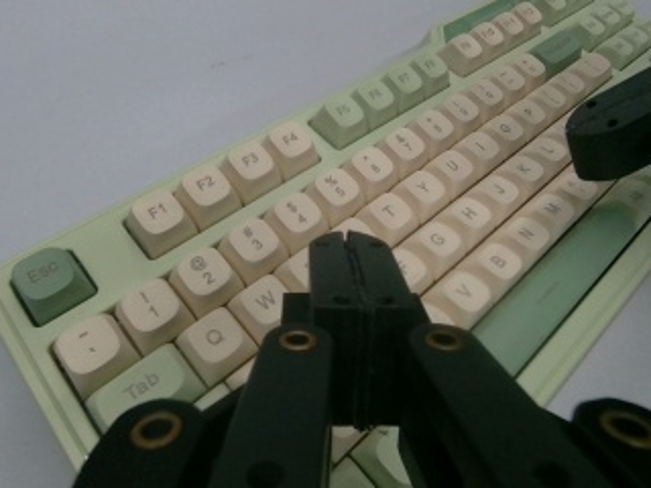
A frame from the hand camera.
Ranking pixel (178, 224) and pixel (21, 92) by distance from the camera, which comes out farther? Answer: pixel (21, 92)
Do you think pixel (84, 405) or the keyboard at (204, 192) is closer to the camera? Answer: pixel (84, 405)
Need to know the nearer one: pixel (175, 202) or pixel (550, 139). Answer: pixel (175, 202)
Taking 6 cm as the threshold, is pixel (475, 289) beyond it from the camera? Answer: Yes.
